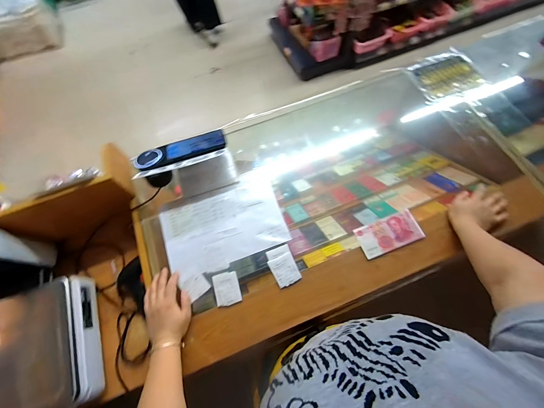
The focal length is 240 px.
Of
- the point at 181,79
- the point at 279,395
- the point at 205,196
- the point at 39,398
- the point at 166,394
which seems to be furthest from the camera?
the point at 181,79

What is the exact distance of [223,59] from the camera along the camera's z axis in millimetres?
2244

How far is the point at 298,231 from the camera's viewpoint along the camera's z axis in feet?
2.493

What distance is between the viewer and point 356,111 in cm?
110.4

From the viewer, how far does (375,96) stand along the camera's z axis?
1.014 m

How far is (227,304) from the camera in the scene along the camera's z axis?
549 millimetres

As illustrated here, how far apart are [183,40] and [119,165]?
7.381 feet

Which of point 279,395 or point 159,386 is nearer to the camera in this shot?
point 279,395

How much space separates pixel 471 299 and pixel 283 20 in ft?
8.045

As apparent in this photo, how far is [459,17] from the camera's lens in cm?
201.7

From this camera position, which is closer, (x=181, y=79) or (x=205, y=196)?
(x=205, y=196)

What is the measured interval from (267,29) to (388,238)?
233.2 centimetres

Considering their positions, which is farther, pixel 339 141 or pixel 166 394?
pixel 339 141

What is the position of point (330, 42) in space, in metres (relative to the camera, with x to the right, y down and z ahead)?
(0.440, -1.220, 1.842)

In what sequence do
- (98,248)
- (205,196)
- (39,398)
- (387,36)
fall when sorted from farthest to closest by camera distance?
(387,36), (39,398), (98,248), (205,196)

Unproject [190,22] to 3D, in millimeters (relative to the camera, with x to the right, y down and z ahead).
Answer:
(-750, -1659, 2235)

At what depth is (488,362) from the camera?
0.225 m

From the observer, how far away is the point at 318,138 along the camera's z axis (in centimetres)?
123.7

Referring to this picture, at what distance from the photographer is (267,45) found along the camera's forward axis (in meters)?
2.200

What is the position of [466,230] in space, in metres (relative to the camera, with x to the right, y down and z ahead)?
(0.434, 0.059, 0.546)

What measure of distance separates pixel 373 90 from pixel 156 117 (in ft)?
6.050
